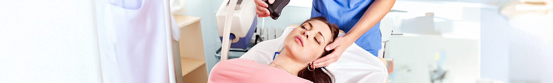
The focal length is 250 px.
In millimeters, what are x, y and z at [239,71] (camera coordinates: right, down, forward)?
(-133, 108, 895)

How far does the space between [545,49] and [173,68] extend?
200cm

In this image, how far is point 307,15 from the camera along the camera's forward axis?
189 centimetres

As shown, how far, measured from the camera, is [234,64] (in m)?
0.93

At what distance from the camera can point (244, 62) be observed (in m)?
0.97

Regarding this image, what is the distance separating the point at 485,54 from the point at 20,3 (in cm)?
222

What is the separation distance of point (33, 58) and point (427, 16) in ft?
6.54

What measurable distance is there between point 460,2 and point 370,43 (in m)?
0.87

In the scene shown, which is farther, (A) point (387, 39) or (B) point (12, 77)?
(A) point (387, 39)

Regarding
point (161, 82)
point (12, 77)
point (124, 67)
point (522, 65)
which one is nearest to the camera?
point (12, 77)

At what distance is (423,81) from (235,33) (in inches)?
54.8

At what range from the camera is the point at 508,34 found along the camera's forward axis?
1535 millimetres

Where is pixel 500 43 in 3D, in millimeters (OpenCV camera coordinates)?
(1402, 13, 1572)

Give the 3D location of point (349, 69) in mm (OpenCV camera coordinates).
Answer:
(376, 142, 1286)

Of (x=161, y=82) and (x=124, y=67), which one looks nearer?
(x=124, y=67)

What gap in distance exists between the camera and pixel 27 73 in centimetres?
63

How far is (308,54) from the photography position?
1.04 metres

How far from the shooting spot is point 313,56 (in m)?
1.05

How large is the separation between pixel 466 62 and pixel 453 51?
0.34 feet

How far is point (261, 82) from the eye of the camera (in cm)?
84

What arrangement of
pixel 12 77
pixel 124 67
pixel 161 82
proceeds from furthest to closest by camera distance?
pixel 161 82 > pixel 124 67 > pixel 12 77

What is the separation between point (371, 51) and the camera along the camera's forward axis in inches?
49.1

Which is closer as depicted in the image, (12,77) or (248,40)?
(12,77)
